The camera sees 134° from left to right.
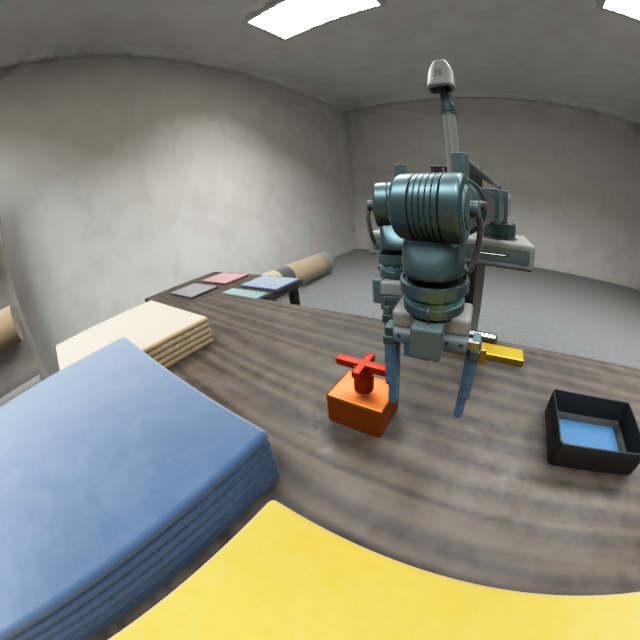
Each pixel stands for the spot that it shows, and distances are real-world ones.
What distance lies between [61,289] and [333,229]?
4.580 m

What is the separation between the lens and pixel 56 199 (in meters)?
1.418

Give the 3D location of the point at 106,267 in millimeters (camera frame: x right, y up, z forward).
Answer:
(-2015, 496, 2005)

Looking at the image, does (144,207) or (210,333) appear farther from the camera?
(144,207)

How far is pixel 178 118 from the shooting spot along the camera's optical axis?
2.171 m

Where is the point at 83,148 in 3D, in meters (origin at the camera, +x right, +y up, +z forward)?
(-2.154, 1.562, 1.469)

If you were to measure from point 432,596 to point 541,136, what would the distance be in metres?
5.827

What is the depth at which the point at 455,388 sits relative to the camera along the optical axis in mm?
458

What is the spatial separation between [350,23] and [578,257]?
202.09 inches

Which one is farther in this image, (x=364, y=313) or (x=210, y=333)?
(x=364, y=313)

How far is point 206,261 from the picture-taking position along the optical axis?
2.993 meters

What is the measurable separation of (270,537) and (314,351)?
466 mm

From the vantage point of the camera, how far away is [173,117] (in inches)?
83.40

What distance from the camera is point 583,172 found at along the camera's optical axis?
2.681 m

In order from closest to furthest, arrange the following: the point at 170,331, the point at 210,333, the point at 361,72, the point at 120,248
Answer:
the point at 170,331, the point at 210,333, the point at 120,248, the point at 361,72

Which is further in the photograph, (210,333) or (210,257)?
(210,257)

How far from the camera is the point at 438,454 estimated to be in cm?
33.4

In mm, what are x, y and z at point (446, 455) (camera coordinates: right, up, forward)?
(181, -193, 329)

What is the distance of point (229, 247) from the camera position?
3.236m

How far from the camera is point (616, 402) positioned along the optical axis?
25.6cm

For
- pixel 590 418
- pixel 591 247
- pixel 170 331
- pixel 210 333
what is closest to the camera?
pixel 590 418

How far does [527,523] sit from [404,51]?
4233 millimetres

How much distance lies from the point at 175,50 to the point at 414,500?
12.455 ft
